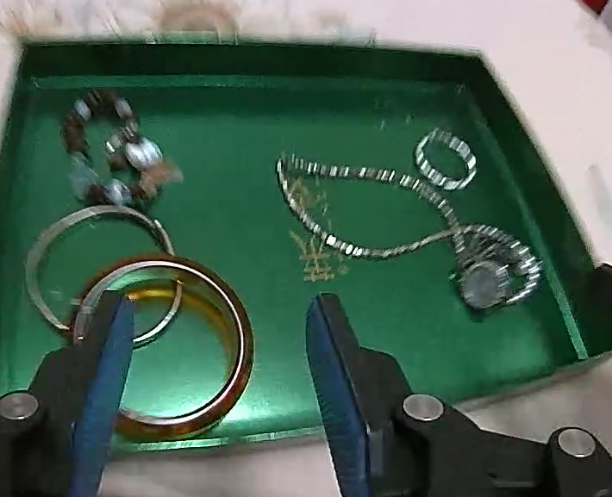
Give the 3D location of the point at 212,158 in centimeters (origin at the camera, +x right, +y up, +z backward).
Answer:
(-4.9, 4.7, -27.3)

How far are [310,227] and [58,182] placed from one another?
12.8 centimetres

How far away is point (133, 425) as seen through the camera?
181 mm

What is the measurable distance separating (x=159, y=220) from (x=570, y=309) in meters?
0.230

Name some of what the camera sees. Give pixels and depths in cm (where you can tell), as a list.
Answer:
- silver necklace (346, 179)
- amber bangle (208, 420)
- green tray (1, 201): 20.8 cm
- thin silver bangle (53, 244)
- silver watch (492, 274): 26.2 cm
- bead bracelet (113, 153)

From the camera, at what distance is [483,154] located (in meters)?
0.328

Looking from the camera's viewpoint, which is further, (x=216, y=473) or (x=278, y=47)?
(x=278, y=47)

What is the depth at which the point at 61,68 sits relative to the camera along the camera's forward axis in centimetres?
26.7

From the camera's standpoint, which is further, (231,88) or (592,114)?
(592,114)

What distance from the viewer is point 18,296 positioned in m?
0.205

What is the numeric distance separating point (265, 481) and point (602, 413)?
0.186m

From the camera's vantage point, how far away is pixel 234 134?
0.937ft

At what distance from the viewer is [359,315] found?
0.813ft

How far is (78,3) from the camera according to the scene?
31.0cm

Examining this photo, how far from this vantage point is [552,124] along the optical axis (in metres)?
0.364

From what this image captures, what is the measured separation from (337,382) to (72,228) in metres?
0.177

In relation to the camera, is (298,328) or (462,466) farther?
(298,328)

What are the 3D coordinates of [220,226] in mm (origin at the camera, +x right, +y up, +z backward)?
(-41, 10, -253)
